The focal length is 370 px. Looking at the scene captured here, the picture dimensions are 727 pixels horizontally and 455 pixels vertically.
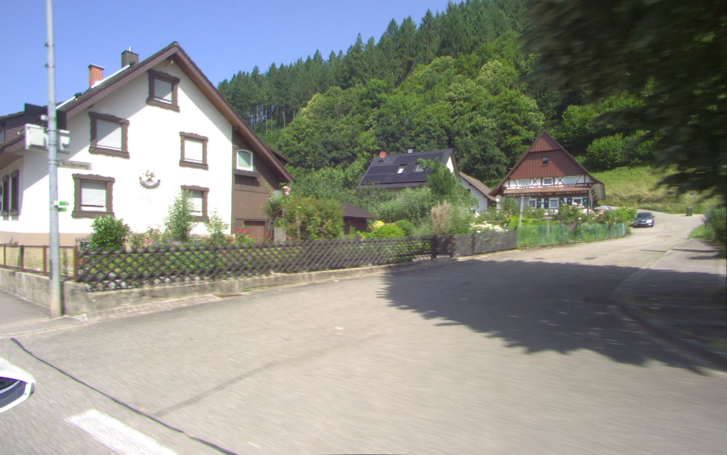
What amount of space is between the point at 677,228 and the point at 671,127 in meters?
42.2

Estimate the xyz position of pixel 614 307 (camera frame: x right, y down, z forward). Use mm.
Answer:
(4275, 1201, 6338)

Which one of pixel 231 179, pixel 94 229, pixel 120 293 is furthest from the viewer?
pixel 231 179

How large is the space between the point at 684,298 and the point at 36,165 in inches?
770

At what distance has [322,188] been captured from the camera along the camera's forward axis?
136 feet

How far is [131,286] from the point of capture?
8.03 metres

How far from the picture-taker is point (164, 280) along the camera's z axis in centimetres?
785

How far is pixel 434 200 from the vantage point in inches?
817

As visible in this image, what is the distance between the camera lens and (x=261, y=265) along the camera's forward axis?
358 inches

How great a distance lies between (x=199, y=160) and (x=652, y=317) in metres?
18.8

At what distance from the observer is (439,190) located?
20775 millimetres

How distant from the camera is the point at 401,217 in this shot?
73.3 feet

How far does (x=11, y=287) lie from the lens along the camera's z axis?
32.7 feet

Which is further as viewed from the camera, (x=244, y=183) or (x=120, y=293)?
(x=244, y=183)

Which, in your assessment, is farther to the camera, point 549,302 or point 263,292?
point 263,292

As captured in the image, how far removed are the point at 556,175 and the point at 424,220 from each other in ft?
96.3

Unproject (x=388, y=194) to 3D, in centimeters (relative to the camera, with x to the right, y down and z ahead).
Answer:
(236, -372, 3582)

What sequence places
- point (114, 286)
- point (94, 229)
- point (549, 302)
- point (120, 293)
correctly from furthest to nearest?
point (94, 229), point (114, 286), point (120, 293), point (549, 302)

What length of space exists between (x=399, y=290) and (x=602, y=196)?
174 feet

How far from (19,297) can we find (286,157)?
1491 centimetres

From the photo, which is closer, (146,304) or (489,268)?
(146,304)

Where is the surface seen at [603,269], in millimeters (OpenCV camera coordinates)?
(7111, 994, 11038)

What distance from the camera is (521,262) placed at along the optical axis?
43.3 feet
